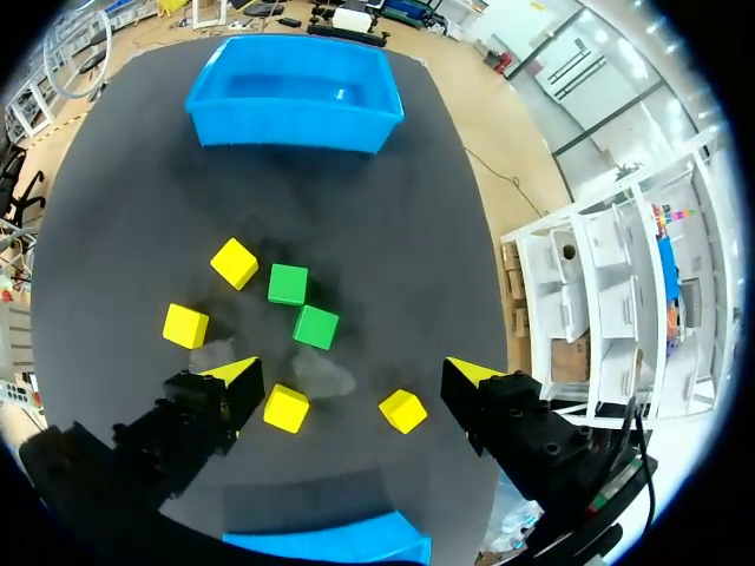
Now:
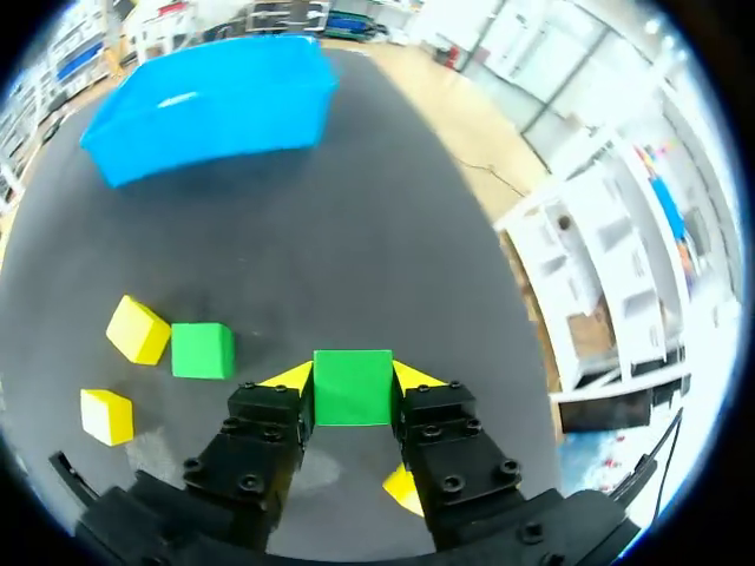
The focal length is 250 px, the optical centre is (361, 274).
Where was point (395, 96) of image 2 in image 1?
[443, 117]
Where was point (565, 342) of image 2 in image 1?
[544, 362]
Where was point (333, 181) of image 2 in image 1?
[386, 186]
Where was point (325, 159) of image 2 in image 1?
[383, 167]
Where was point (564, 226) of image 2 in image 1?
[568, 255]
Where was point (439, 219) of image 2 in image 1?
[453, 230]
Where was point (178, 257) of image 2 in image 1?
[268, 217]
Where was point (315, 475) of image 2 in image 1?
[337, 386]
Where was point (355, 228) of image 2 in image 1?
[396, 224]
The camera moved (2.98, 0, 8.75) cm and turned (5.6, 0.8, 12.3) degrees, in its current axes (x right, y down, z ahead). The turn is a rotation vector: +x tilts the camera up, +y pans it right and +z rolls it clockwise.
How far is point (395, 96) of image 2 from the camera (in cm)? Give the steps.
Same point in image 1: (443, 117)
Lens distortion: too large to triangulate
Depth ≈ 29.2 cm
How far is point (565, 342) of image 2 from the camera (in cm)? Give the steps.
Same point in image 1: (544, 362)
Lens distortion: too large to triangulate
Depth ≈ 97.8 cm
